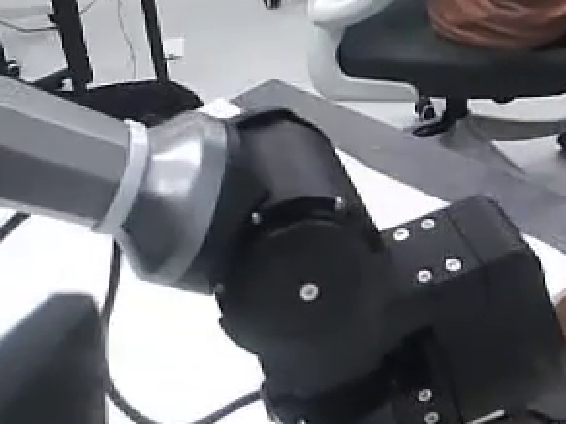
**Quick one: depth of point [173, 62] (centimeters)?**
Somewhere near 271.8 cm.

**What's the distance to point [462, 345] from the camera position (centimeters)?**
Point [462, 345] sits about 36.2 cm away.

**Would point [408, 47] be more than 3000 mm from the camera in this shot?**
no

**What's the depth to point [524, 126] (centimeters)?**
It's roughly 200.0 cm from the lens.

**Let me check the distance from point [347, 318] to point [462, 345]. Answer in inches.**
2.0 in or so.

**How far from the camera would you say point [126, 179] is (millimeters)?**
Close to 343 mm.

